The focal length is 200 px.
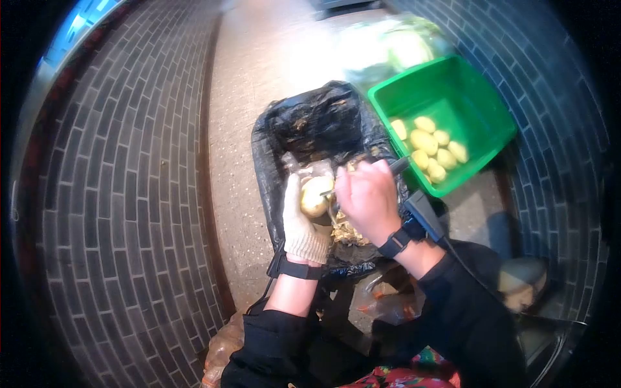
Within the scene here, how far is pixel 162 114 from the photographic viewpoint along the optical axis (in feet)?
2.342

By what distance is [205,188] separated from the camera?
952 mm

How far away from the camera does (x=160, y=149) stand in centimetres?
68.3

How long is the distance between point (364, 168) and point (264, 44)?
1.418 metres

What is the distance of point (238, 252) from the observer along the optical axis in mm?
902

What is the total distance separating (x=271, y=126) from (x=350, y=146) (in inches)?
12.69

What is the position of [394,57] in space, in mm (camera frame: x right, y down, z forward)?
(318, -542, 588)

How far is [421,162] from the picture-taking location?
0.662 m

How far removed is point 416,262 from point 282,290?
198 millimetres

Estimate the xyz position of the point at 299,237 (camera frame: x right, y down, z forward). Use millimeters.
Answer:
(-19, 58, 278)

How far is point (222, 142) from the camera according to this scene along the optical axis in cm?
103.6

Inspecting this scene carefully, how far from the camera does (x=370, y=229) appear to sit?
0.248 metres

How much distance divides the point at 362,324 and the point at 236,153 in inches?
41.30

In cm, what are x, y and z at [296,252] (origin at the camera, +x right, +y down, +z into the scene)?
(-2.4, 8.1, 28.1)

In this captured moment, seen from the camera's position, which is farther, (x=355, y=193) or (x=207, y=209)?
(x=207, y=209)

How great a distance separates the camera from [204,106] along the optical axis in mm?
1064

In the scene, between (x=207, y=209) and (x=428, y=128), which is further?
(x=207, y=209)

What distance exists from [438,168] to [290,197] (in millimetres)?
623

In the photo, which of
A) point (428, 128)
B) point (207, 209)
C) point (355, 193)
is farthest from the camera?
point (207, 209)

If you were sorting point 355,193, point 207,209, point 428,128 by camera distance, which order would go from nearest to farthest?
1. point 355,193
2. point 428,128
3. point 207,209

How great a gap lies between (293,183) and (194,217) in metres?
0.760

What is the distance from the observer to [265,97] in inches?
39.43
